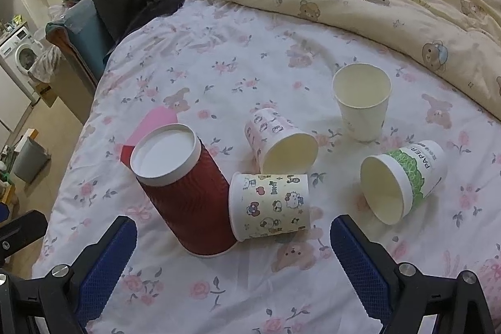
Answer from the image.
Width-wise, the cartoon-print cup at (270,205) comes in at 7.2cm.
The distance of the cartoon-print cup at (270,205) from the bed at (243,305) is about 10.2cm.
